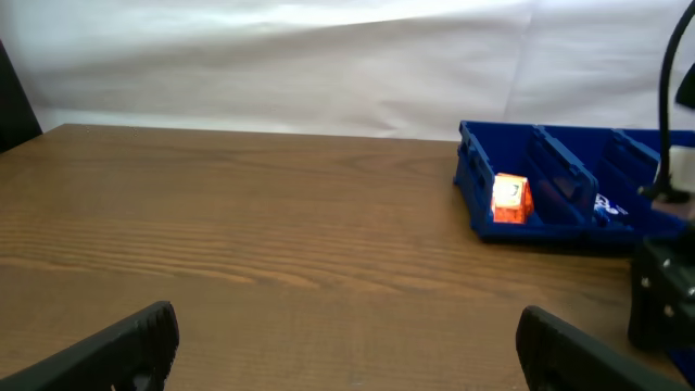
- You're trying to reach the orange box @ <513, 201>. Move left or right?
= right
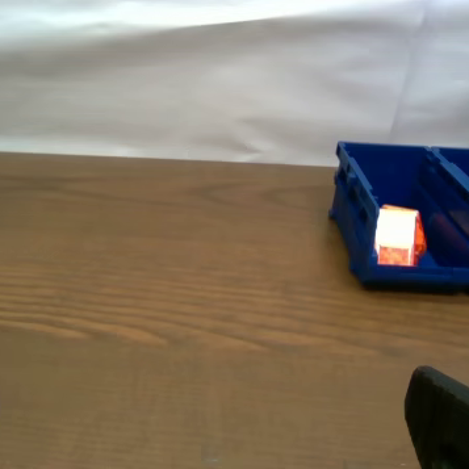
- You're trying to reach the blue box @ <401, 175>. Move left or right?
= right
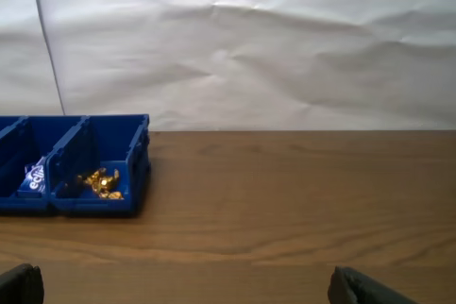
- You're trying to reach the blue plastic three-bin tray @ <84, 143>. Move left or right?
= left
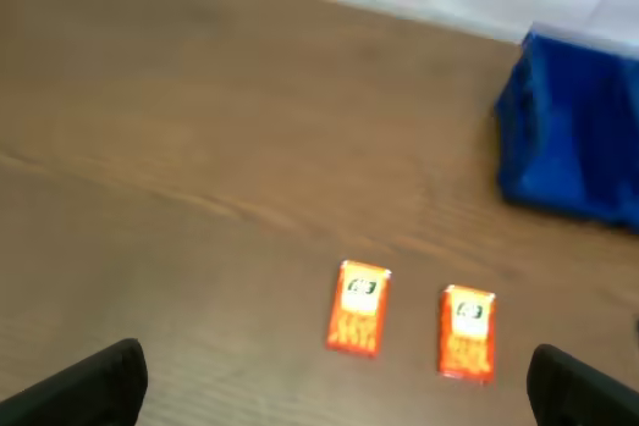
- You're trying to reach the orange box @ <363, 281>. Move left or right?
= right
